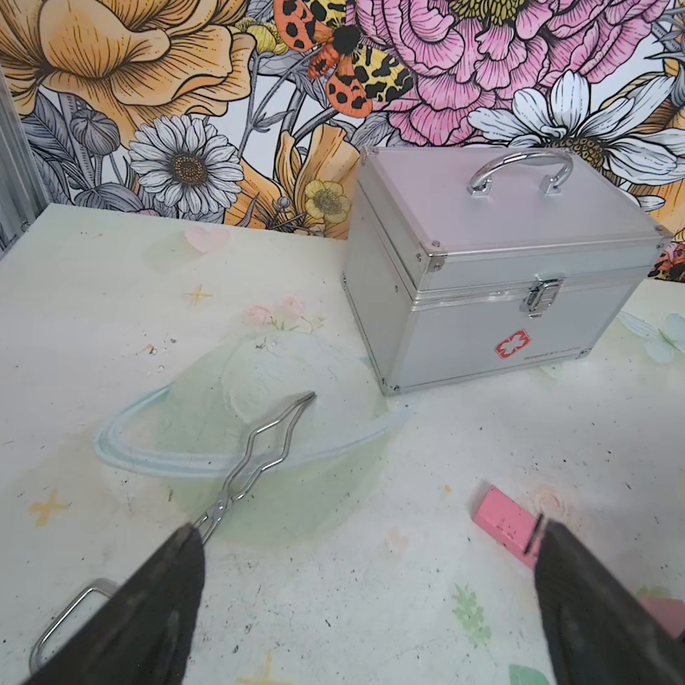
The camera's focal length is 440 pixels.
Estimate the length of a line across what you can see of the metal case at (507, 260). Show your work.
Physical size ≈ 20.1 cm
Opposite edges: (507, 148), (507, 370)
Apparent size = 370 − 148 = 222 px
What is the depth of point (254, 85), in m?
0.465
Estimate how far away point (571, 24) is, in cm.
43.6
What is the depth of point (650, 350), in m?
0.528
